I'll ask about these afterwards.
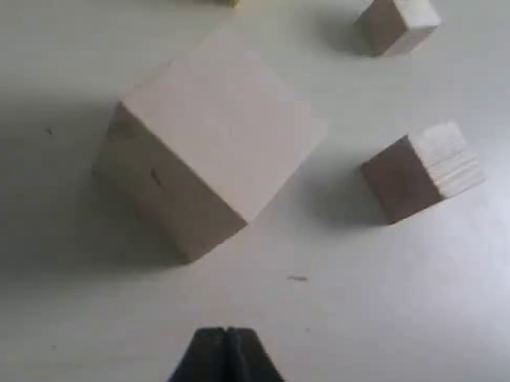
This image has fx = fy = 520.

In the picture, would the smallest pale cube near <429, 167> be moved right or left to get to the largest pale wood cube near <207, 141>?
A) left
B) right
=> A)
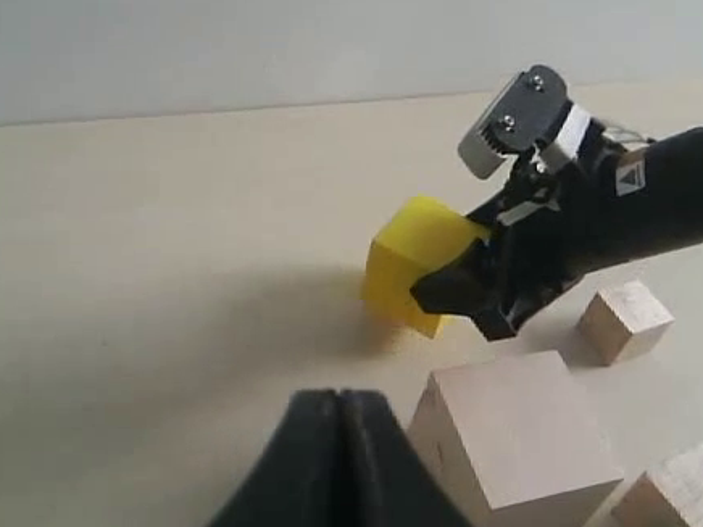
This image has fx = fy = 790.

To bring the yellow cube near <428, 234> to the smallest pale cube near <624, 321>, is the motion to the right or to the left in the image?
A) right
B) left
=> A)
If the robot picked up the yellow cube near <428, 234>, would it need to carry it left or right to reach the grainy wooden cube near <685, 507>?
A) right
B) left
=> A)
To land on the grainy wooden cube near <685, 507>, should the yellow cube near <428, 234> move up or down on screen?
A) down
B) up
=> A)
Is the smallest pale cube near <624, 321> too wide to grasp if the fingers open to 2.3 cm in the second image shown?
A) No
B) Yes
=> B)
